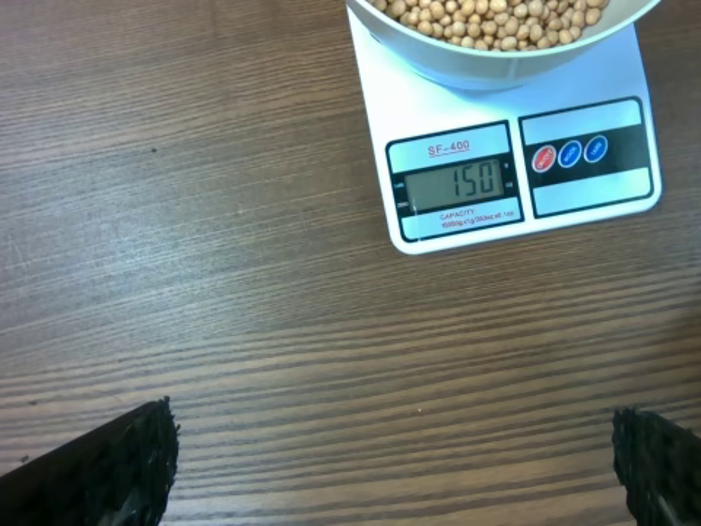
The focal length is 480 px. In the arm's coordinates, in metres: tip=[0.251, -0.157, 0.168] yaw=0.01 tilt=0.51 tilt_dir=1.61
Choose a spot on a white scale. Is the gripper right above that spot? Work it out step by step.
White scale: at (527, 159)
Where the gripper would land: (411, 340)
Offset right in the image ≈ 0.063 m
Offset up in the image ≈ 0.099 m
Image right, in the arm's axes = (cos(yaw), sin(yaw)) = (cos(0.01), sin(0.01)) = (1.000, 0.010)
Image up, in the arm's axes = (-sin(yaw), cos(yaw)) = (-0.010, 1.000)
Move = offset right × image right + offset up × image up = 0.063 × (1.000, 0.010) + 0.099 × (-0.010, 1.000) = (0.062, 0.100) m
New position = tip + move = (0.251, -0.157) + (0.062, 0.100) = (0.313, -0.057) m
Distance to move = √(0.062² + 0.100²) = 0.118 m
Lined up (within 0.02 m)? 0.118 ≥ 0.02, so no
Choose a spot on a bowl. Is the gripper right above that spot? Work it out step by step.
Bowl: at (456, 66)
Where the gripper would land: (411, 340)
Offset right in the image ≈ 0.018 m
Offset up in the image ≈ 0.119 m
Image right, in the arm's axes = (cos(yaw), sin(yaw)) = (cos(0.01), sin(0.01)) = (1.000, 0.010)
Image up, in the arm's axes = (-sin(yaw), cos(yaw)) = (-0.010, 1.000)
Move = offset right × image right + offset up × image up = 0.018 × (1.000, 0.010) + 0.119 × (-0.010, 1.000) = (0.017, 0.119) m
New position = tip + move = (0.251, -0.157) + (0.017, 0.119) = (0.268, -0.038) m
Distance to move = √(0.017² + 0.119²) = 0.120 m
Lined up (within 0.02 m)? 0.120 ≥ 0.02, so no
